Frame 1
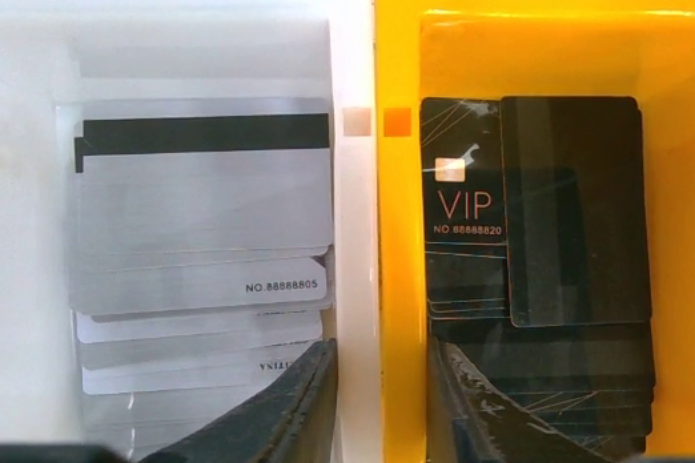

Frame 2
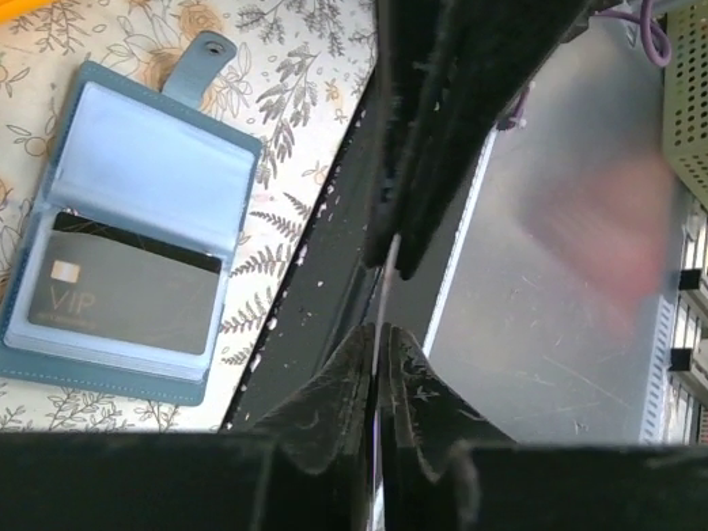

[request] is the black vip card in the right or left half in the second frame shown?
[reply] left
